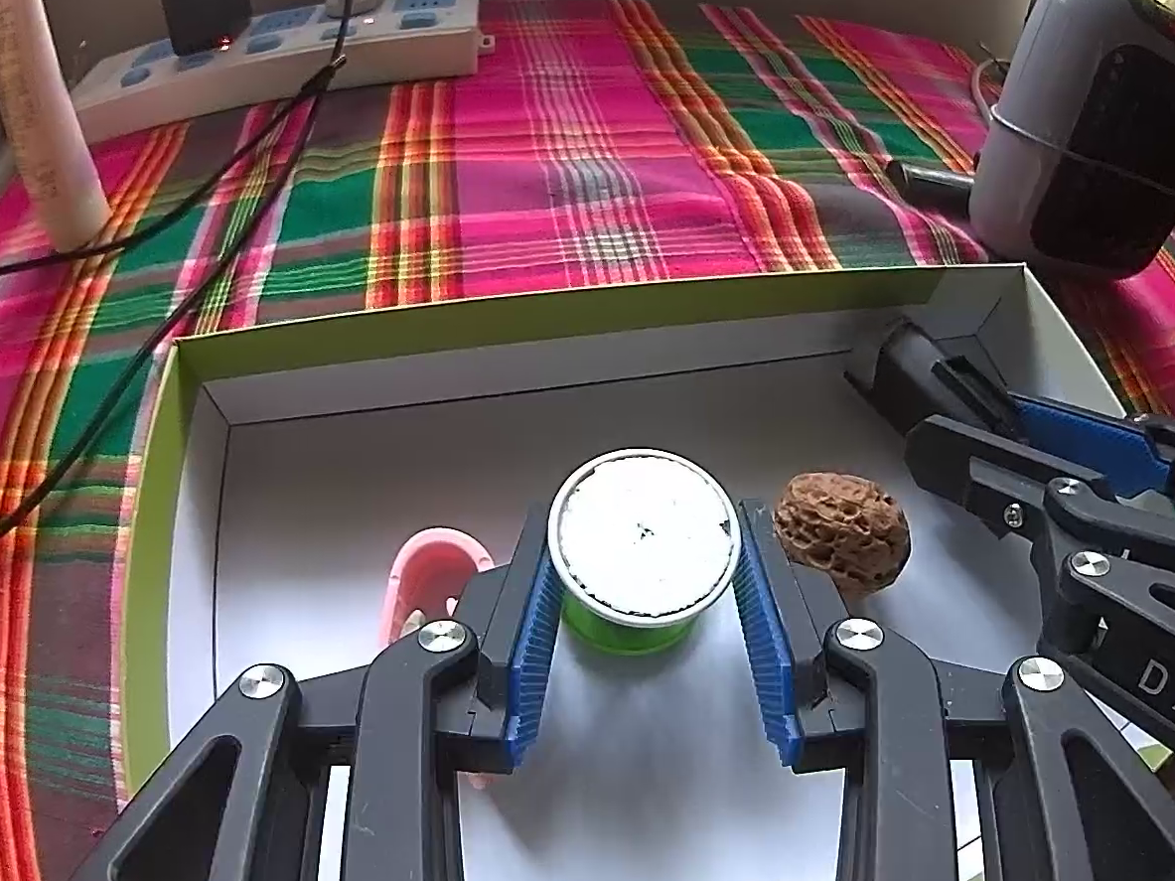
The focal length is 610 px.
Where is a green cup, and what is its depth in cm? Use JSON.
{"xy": [639, 550], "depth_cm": 10.3}
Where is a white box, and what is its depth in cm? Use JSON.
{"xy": [487, 371], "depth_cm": 14.6}
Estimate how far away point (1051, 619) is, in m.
0.077
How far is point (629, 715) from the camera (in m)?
0.111
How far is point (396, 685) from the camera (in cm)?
6.6
